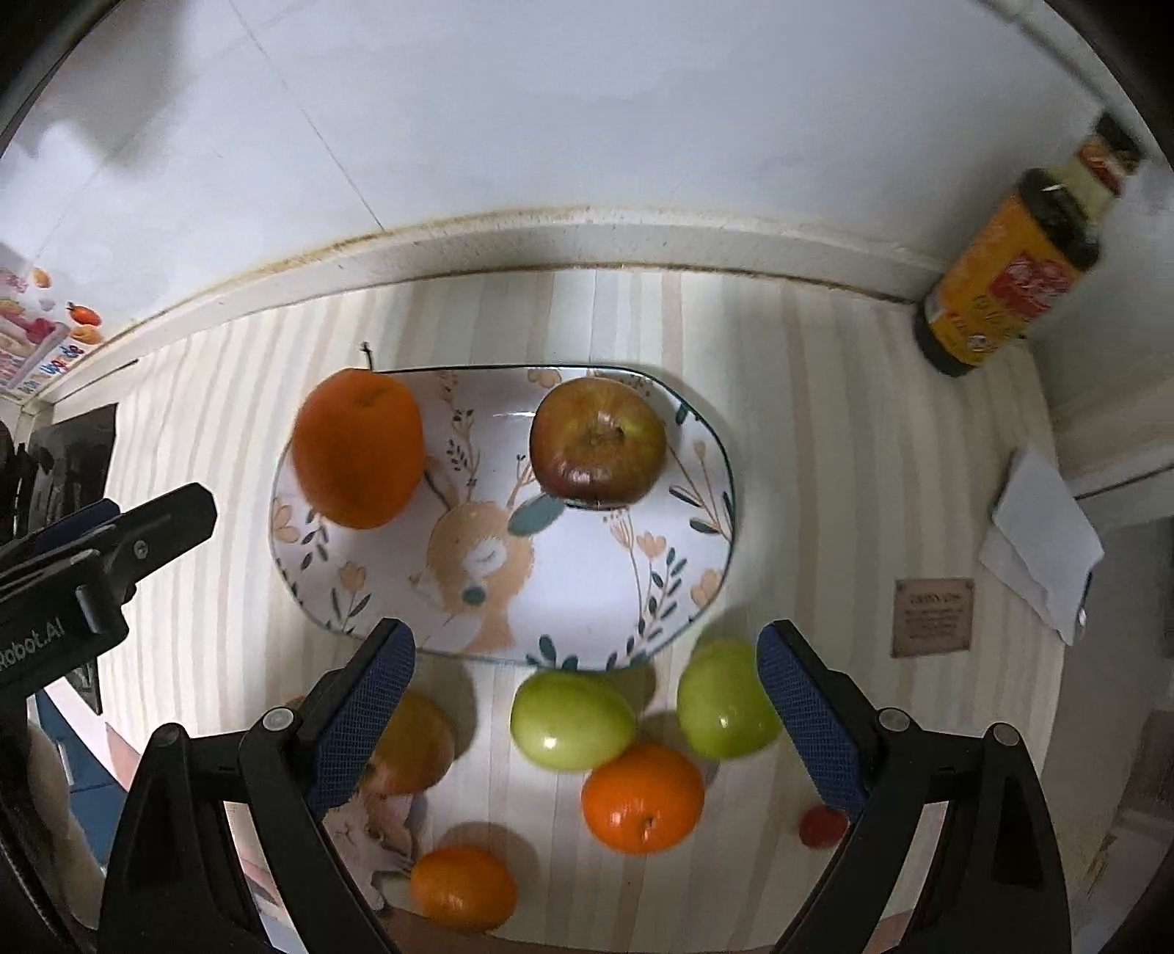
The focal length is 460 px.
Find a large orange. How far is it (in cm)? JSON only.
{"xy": [359, 448], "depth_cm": 19.6}
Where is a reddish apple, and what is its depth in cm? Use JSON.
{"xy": [598, 441], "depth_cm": 19.3}
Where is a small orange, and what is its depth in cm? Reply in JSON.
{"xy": [643, 799], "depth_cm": 17.7}
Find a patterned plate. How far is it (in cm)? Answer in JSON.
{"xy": [661, 588], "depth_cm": 22.8}
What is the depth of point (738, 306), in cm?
26.7
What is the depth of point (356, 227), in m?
0.250
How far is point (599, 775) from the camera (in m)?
0.193
